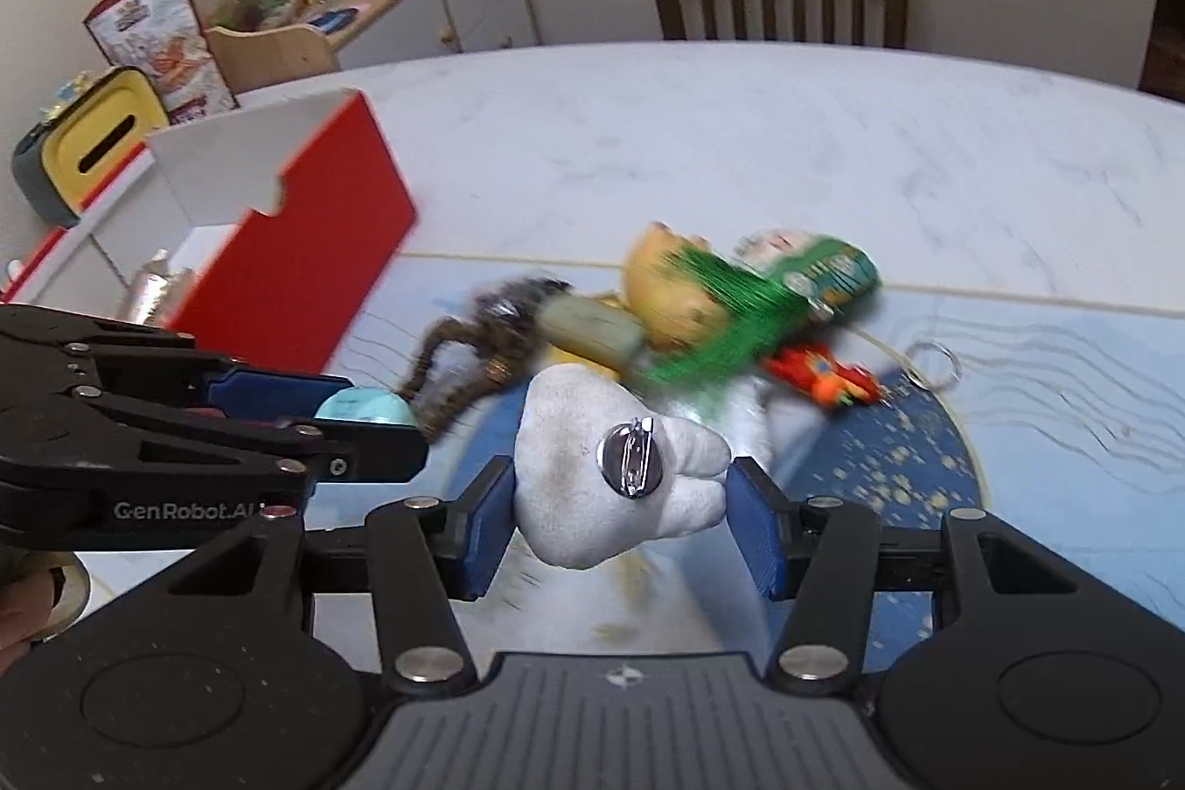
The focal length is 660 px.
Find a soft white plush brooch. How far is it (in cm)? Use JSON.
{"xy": [602, 476], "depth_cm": 13.2}
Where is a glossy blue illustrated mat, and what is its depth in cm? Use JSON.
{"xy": [1110, 397], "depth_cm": 25.8}
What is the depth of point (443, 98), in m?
0.58
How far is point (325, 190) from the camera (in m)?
0.36
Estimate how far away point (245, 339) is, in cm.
30.1
